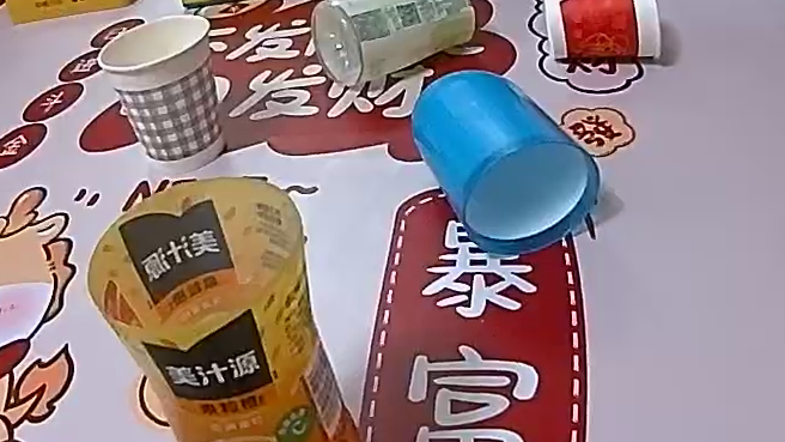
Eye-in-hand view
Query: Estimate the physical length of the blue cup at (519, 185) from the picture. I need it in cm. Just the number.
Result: 11.0
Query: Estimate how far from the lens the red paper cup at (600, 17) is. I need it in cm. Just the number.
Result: 46.8
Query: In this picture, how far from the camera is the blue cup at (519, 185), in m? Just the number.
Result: 0.345
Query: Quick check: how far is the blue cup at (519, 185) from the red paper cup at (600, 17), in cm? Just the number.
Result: 19.9
